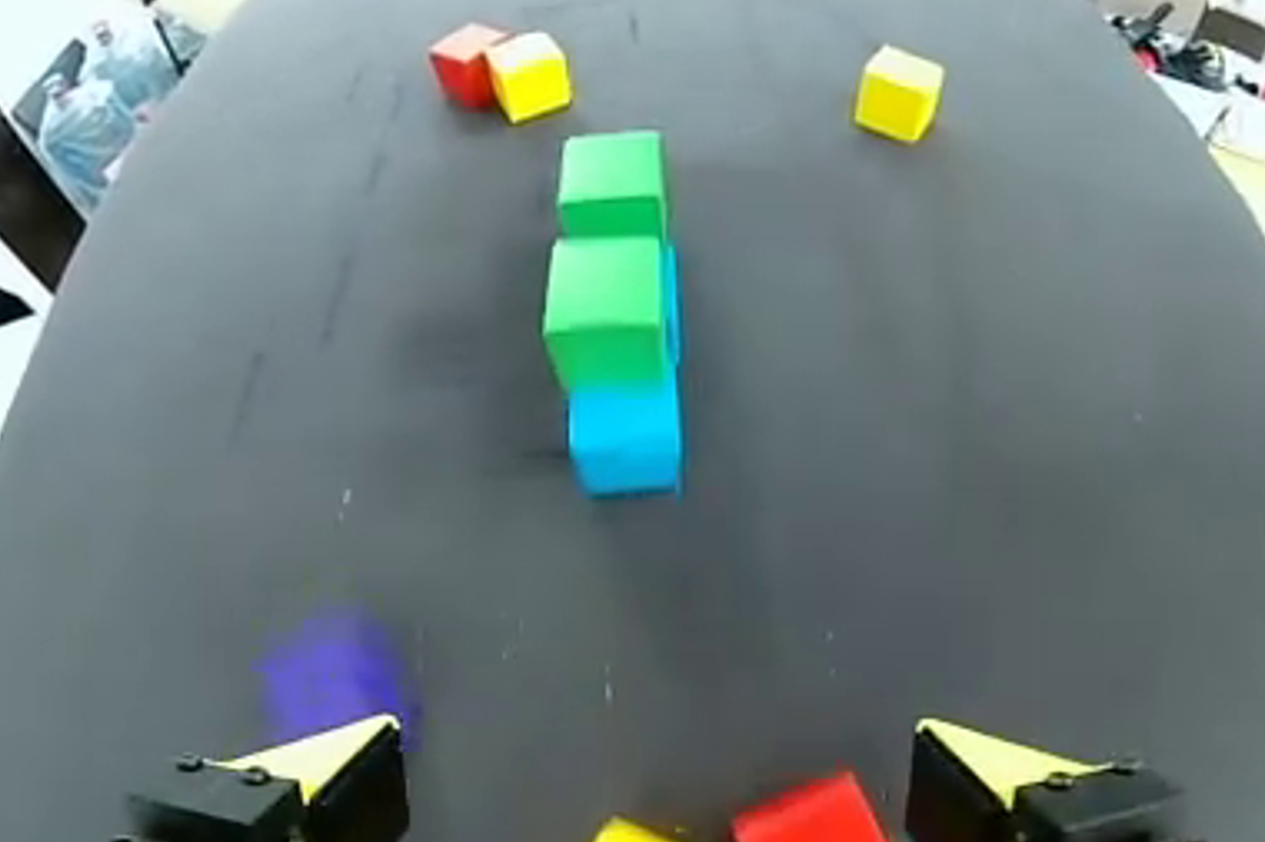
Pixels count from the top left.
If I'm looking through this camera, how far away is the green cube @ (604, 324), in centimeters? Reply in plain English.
The range from the camera to the green cube @ (604, 324) is 17.1 centimeters.

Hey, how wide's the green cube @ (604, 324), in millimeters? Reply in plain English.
Side to side, the width of the green cube @ (604, 324) is about 29 millimeters.

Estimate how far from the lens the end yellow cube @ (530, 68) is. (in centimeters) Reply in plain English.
From the viewpoint of this photo, the end yellow cube @ (530, 68) is 28.0 centimeters away.

